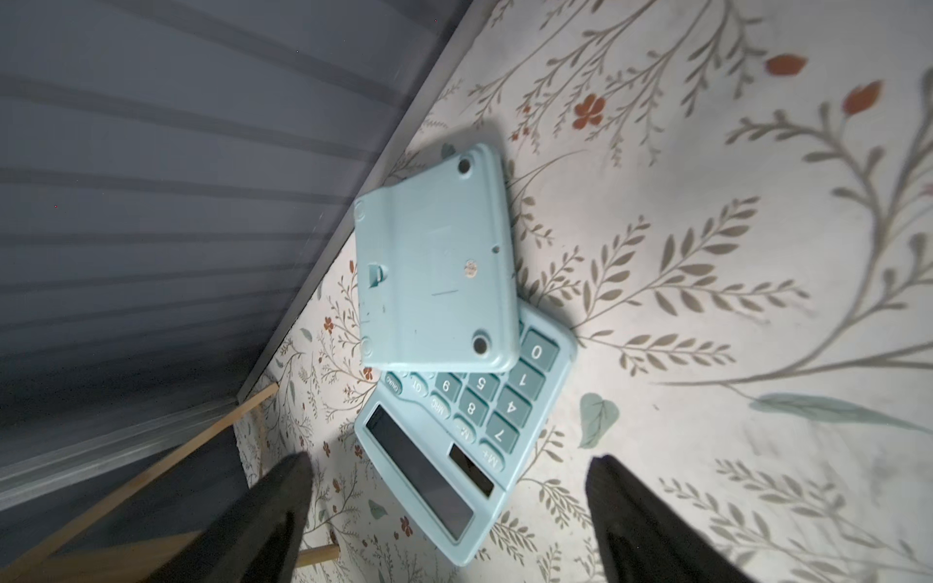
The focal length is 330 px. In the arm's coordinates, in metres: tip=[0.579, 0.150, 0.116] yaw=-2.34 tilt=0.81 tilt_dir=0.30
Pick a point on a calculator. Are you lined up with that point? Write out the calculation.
Calculator: pixel (435, 284)
Where the gripper would land, going straight down: (589, 373)
Gap right in the image ≈ -0.081 m
Gap up in the image ≈ 0.040 m
Image right, in the arm's axes = (cos(yaw), sin(yaw)) = (cos(-2.34), sin(-2.34)) = (-0.696, -0.718)
Image up, in the arm's axes = (-sin(yaw), cos(yaw)) = (0.718, -0.696)
Move = gap right · image right + gap up · image up = -0.081 · (-0.696, -0.718) + 0.040 · (0.718, -0.696) = (0.085, 0.030) m
Target = tip + move = (0.579, 0.150) + (0.085, 0.030) = (0.664, 0.180) m
Length of the move = √(0.085² + 0.030²) = 0.090 m
Lined up (within 0.02 m)? 0.090 ≥ 0.02, so no
